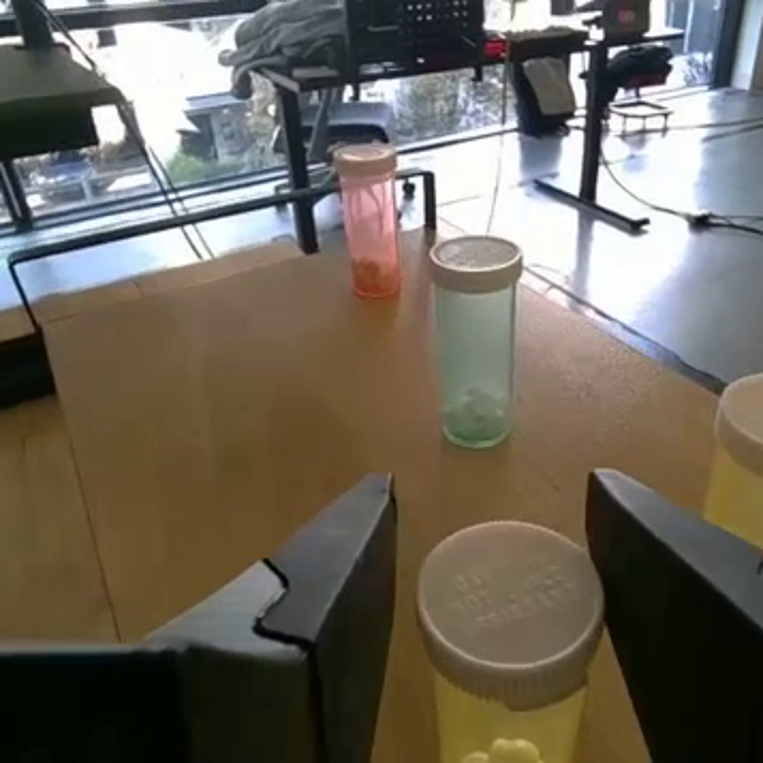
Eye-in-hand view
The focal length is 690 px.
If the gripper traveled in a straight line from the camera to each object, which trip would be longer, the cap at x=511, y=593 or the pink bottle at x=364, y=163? The pink bottle.
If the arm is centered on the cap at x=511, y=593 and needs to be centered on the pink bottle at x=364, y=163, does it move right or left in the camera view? Left.
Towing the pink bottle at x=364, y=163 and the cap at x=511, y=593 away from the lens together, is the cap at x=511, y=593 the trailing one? Yes.
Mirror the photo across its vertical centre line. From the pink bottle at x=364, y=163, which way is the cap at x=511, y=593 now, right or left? Left.
